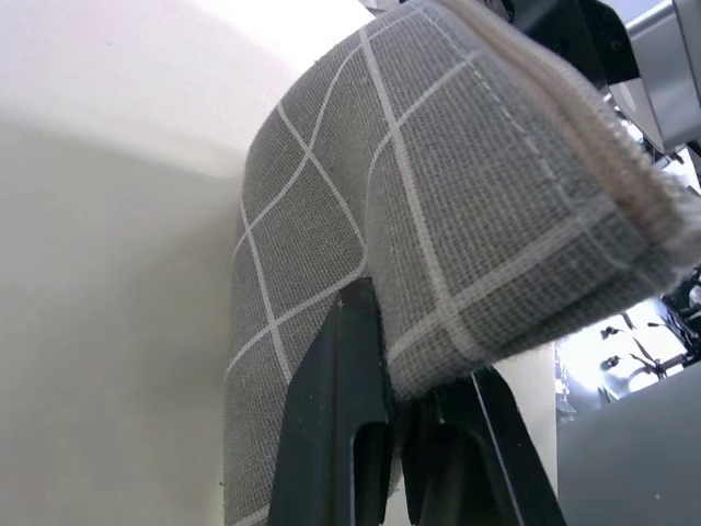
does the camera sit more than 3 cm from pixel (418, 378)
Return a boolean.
True

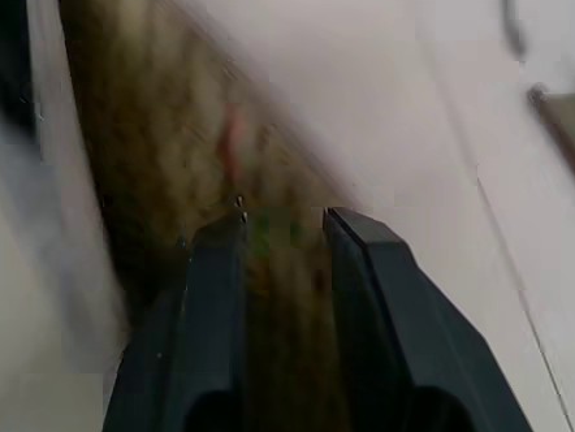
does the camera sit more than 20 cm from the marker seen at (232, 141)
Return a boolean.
False

